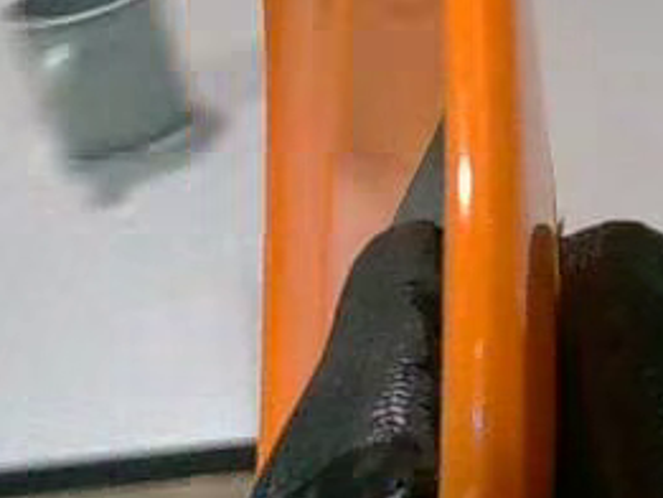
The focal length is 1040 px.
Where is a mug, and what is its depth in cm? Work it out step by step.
Pixel: (92, 39)
Endpoints: (40, 83), (165, 43)
Apparent span = √((165 − 40)² + (83 − 43)²) = 131 px
Actual span ≈ 6.4 cm
Depth = focal length × actual span / apparent span = 1040 × 6.4 / 131 = 50.8 cm
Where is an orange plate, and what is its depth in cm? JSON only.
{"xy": [397, 26], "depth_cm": 17.1}
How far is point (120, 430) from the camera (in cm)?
34.7
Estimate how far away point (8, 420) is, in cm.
36.1
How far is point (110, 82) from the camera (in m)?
0.51
